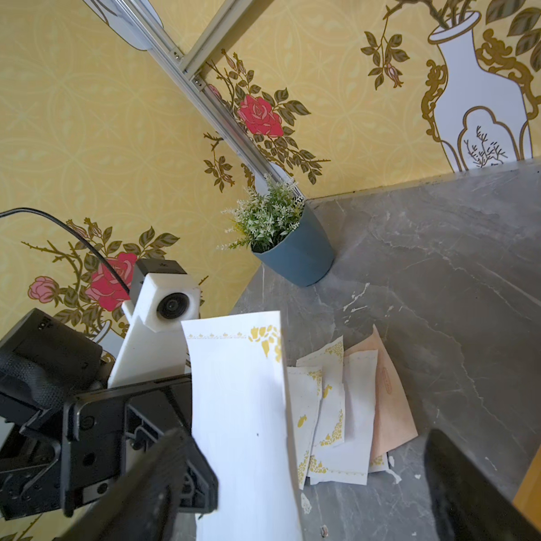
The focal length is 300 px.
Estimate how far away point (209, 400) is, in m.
0.163
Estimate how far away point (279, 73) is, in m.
0.599
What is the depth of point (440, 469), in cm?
8.2
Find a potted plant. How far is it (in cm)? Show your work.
Location: (276, 226)
Opposite edges: (237, 204), (333, 256)
Size in pixels = sqrt((333 - 237)**2 + (256 - 204)**2) = 109 px
Physical size ~ 20.1 cm
Distance from the camera = focal length * physical size / size in pixels = 300 * 20.1 / 109 = 55.3 cm
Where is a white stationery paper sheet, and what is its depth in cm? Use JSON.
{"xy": [240, 433], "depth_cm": 14.9}
